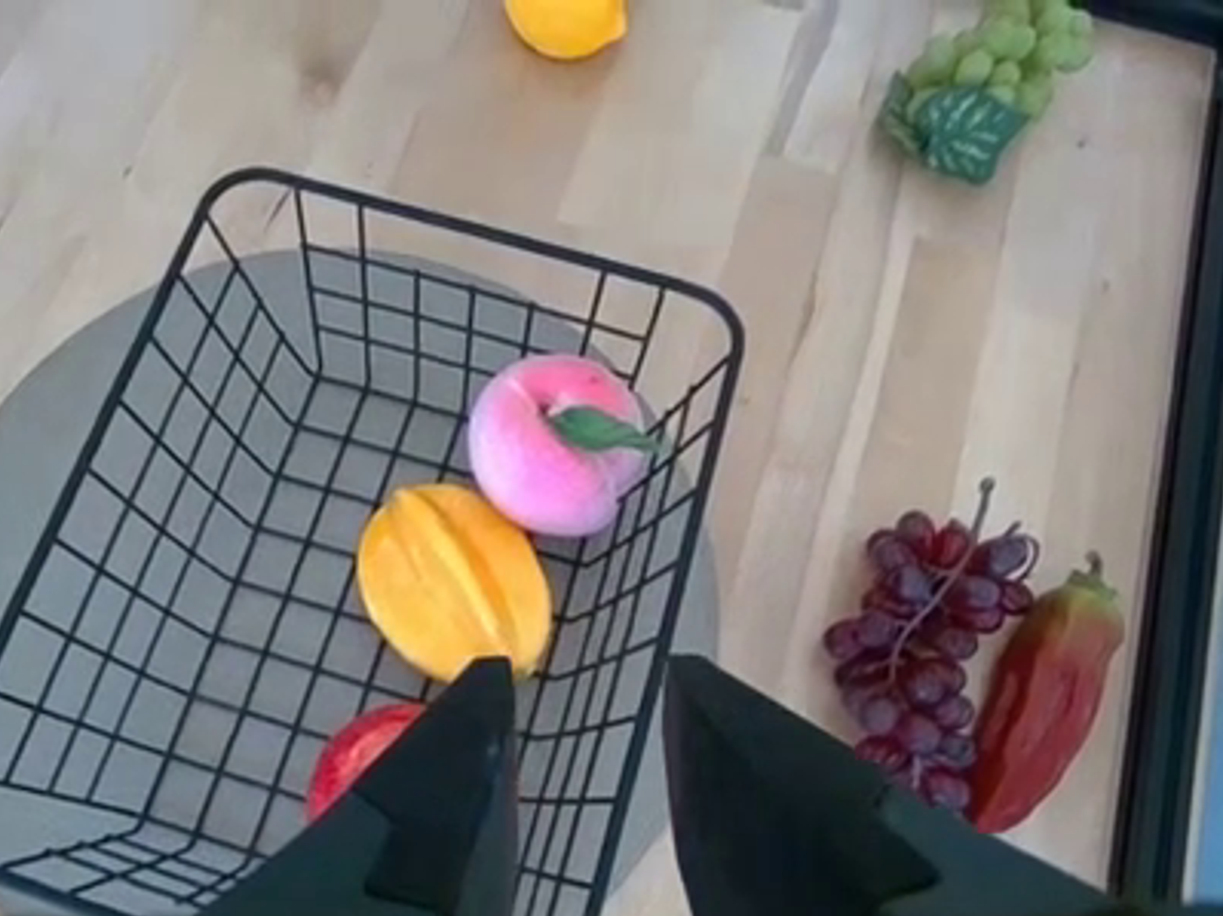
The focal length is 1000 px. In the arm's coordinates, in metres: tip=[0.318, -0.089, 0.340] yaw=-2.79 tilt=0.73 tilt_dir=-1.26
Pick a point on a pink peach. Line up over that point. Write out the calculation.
Pink peach: at (553, 485)
Where the gripper would land: (474, 884)
Offset right in the image ≈ 0.029 m
Offset up in the image ≈ 0.154 m
Image right, in the arm's axes = (cos(yaw), sin(yaw)) = (cos(-2.79), sin(-2.79)) = (-0.939, -0.344)
Image up, in the arm's axes = (-sin(yaw), cos(yaw)) = (0.344, -0.939)
Move = offset right × image right + offset up × image up = 0.029 × (-0.939, -0.344) + 0.154 × (0.344, -0.939) = (0.026, -0.155) m
New position = tip + move = (0.318, -0.089) + (0.026, -0.155) = (0.344, -0.244) m
Distance to move = √(0.026² + (-0.155)²) = 0.157 m
Already lined up (within 0.02 m)? 0.157 ≥ 0.02, so no
